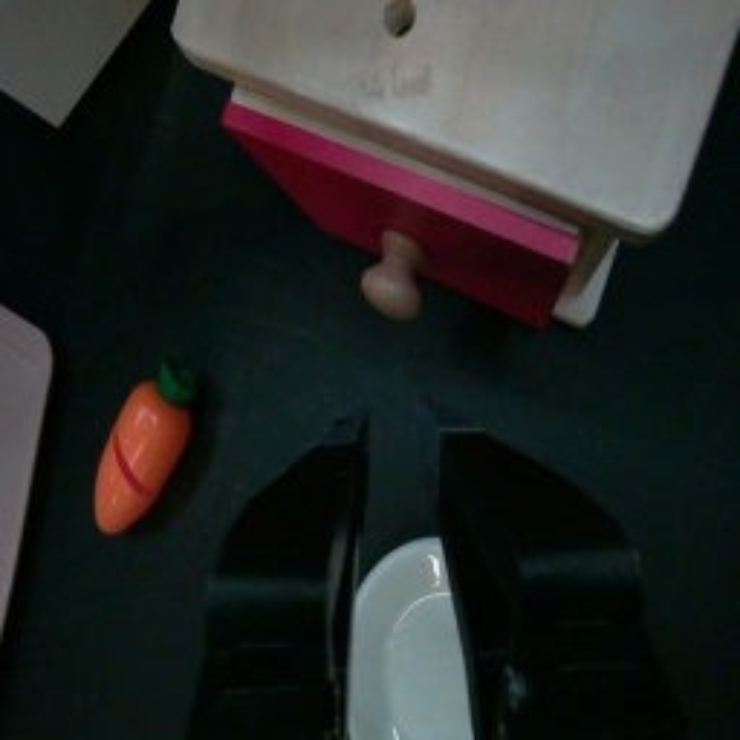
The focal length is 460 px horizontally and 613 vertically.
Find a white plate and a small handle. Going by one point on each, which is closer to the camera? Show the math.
White plate: pixel (406, 672), depth ≈ 22.6 cm
Small handle: pixel (388, 287), depth ≈ 17.4 cm
Compare the depths: 17.4 < 22.6
Closer to the camera: small handle
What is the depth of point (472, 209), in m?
0.13
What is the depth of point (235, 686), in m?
0.07
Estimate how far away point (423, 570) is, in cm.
22.6
